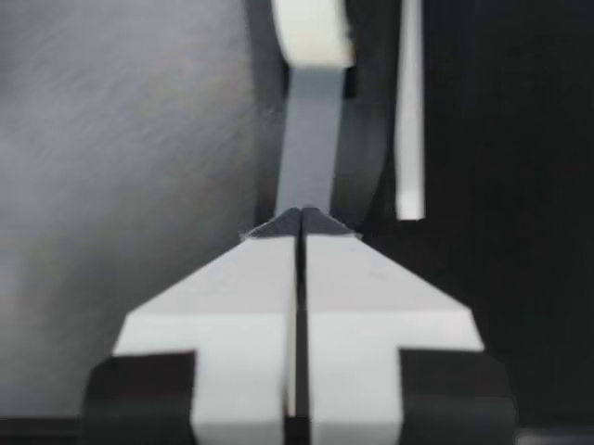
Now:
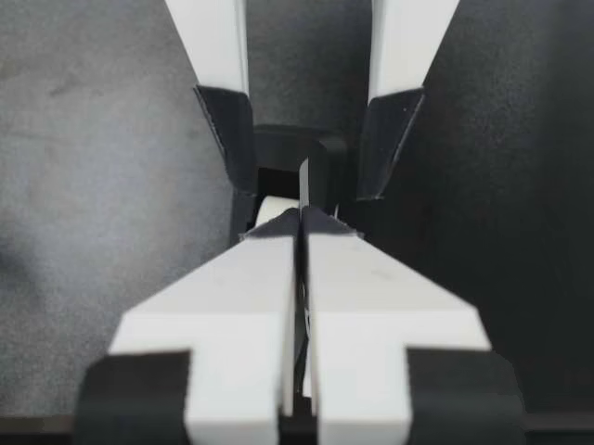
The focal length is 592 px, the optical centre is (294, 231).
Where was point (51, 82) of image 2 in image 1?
out of view
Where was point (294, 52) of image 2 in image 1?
out of view
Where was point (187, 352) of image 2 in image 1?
on the gripper
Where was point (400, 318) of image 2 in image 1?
on the gripper
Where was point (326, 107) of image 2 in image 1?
out of view
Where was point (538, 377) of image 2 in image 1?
out of view
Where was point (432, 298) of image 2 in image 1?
on the gripper
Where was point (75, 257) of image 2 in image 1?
[58, 85]
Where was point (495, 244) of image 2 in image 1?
out of view
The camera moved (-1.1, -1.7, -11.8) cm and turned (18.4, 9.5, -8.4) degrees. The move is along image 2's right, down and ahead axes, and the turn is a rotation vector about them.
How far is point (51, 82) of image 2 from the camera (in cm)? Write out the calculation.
Match in image 1: out of view, so can't triangulate
Estimated depth: about 41.0 cm
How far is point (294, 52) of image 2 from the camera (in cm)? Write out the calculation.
Match in image 1: out of view, so can't triangulate
Estimated depth: about 39.1 cm
